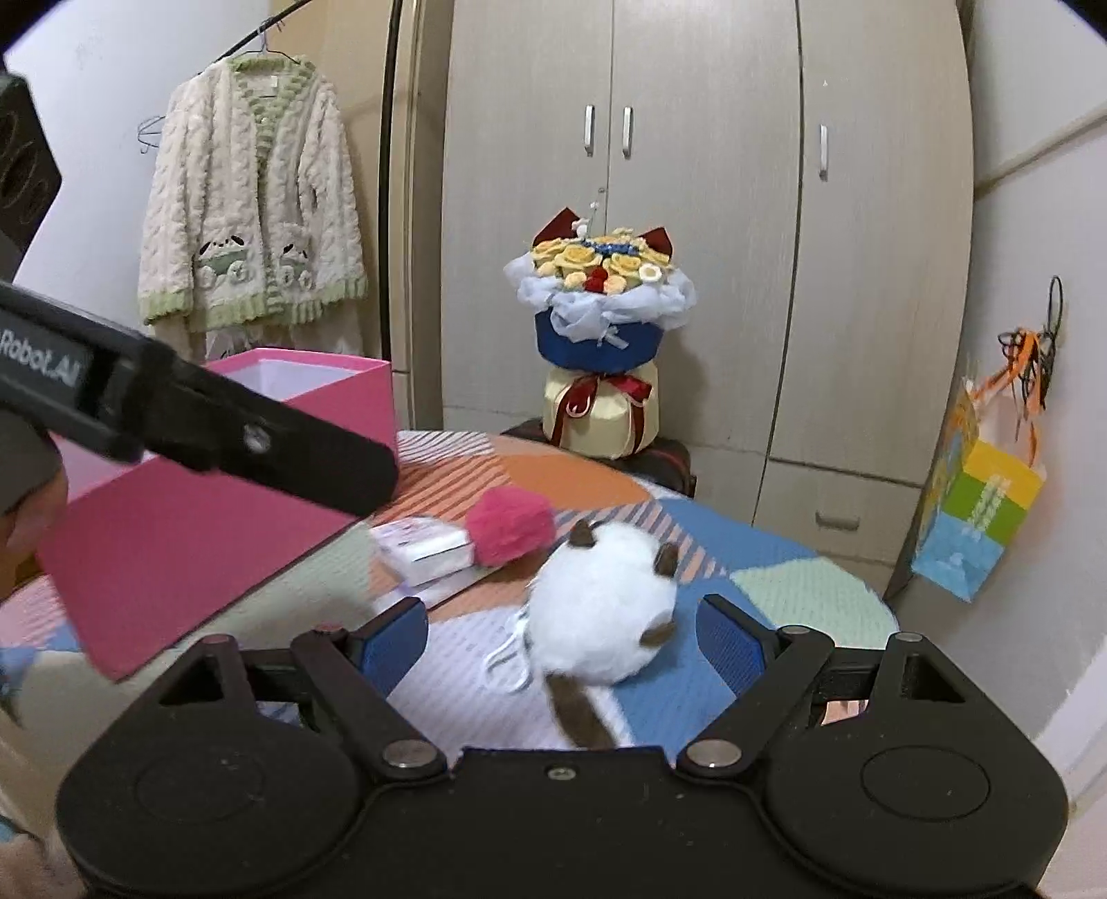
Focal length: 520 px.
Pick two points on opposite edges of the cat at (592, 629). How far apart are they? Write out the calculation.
Actual size ≈ 9.9 cm
Edges: (552, 707), (643, 532)
Size in pixels = √((643 - 552)² + (707 - 532)²) = 197 px
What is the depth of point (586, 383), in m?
0.80
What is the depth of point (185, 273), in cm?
76.6
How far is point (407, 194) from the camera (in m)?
1.08
